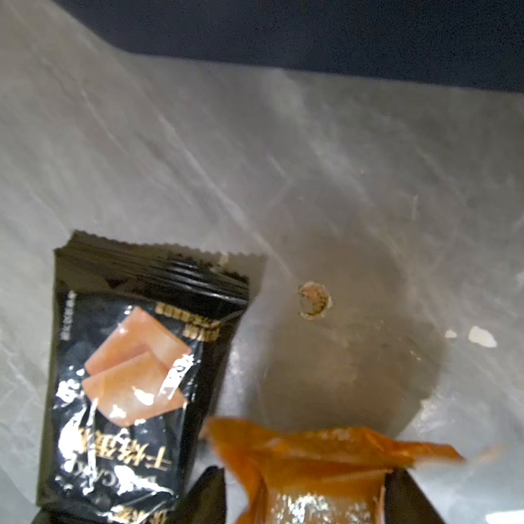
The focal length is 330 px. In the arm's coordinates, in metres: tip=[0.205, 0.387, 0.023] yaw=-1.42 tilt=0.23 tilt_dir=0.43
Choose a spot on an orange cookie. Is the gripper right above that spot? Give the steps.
Orange cookie: pixel (307, 520)
Going straight down, the gripper lands at: (301, 485)
Offset right in the picture: about 0.002 m
Offset up in the picture: about 0.001 m
Picture right, in the arm's axes = (cos(yaw), sin(yaw)) = (cos(-1.42), sin(-1.42)) = (0.150, -0.989)
Picture up, in the arm's axes = (-sin(yaw), cos(yaw)) = (0.989, 0.150)
Move = offset right * picture right + offset up * picture up = 0.002 * (0.150, -0.989) + 0.001 * (0.989, 0.150) = (0.001, -0.002) m
Goal = tip + move = (0.205, 0.387) + (0.001, -0.002) = (0.206, 0.385) m
Length of the move = sqrt(0.001^2 + (-0.002)^2) = 0.002 m
Lined up (within 0.02 m)? 0.002 < 0.02, so yes
